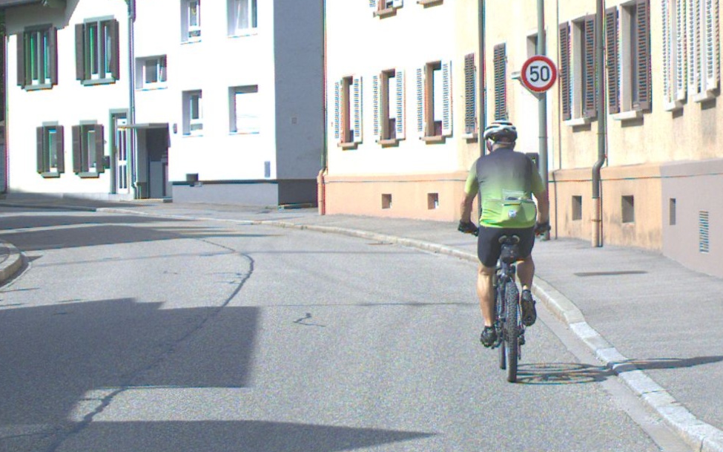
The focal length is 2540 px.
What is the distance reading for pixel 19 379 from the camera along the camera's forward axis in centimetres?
1824

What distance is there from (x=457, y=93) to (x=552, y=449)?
40.2 m

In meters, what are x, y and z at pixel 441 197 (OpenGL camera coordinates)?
(1.70, 0.59, -53.74)

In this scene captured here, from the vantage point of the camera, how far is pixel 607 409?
15.5 m

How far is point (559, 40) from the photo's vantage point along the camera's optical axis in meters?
43.1

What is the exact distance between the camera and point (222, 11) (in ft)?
252

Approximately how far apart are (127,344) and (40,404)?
185 inches

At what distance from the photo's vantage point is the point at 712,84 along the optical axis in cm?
3054

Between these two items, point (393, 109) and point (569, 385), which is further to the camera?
point (393, 109)

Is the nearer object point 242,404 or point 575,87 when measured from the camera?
point 242,404

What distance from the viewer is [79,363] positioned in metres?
19.4

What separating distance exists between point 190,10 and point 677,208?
45.8 meters

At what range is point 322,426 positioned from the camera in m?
14.4

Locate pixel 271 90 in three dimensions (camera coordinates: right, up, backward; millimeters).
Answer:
(-2654, 3916, -74335)

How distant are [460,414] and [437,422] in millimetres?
491

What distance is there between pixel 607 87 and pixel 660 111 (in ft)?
16.4

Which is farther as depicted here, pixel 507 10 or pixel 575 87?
pixel 507 10

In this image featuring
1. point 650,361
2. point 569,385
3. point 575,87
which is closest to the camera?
point 569,385

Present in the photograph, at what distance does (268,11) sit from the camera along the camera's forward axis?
2919 inches

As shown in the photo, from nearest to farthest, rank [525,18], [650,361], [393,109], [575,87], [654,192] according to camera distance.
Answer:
1. [650,361]
2. [654,192]
3. [575,87]
4. [525,18]
5. [393,109]

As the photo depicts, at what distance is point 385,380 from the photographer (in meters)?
17.4

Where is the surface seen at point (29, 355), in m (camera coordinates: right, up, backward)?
(-2.71, -1.04, -20.81)

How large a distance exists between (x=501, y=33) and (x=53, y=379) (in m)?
30.9
